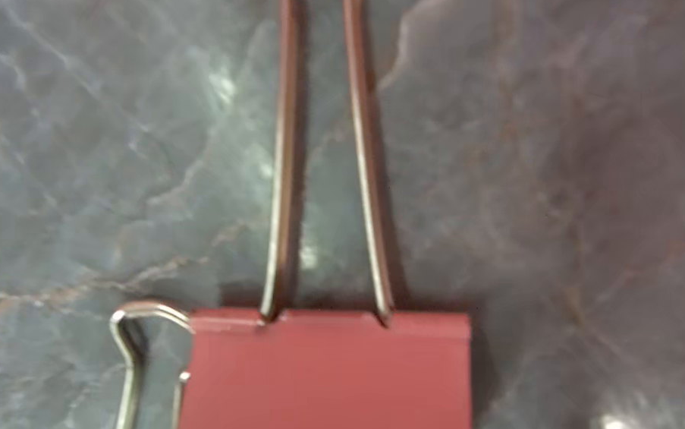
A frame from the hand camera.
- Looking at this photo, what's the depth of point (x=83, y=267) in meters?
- 0.106m.
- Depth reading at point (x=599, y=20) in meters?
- 0.082m.
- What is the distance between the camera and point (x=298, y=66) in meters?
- 0.091m.
